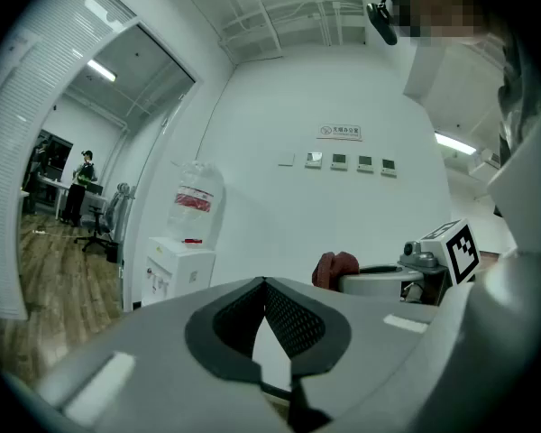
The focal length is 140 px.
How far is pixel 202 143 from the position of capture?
1051 mm

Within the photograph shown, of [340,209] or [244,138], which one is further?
[244,138]

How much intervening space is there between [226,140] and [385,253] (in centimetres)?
125.0

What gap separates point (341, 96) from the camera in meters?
0.719

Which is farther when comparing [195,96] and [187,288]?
[195,96]

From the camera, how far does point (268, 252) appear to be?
69.7 cm

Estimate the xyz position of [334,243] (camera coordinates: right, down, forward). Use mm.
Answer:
(299, 126, 607)

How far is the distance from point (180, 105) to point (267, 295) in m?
1.616

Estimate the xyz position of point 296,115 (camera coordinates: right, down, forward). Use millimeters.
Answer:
(183, -696, 800)

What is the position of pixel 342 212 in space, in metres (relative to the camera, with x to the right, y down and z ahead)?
(0.346, -0.019, 0.618)

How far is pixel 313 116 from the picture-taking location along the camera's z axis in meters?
0.756

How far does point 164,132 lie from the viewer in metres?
0.872

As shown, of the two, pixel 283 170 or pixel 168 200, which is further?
pixel 168 200

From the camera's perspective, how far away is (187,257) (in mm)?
565

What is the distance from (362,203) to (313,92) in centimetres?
91.0

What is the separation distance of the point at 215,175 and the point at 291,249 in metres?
0.570

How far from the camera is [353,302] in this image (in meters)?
0.059

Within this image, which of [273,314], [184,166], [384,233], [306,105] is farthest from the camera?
[306,105]

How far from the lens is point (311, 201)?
0.674 metres

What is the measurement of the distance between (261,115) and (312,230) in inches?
36.23

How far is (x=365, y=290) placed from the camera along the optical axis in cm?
13.1

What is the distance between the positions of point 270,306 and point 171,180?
132.0 cm

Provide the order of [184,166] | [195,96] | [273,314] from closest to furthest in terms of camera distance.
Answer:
1. [273,314]
2. [184,166]
3. [195,96]
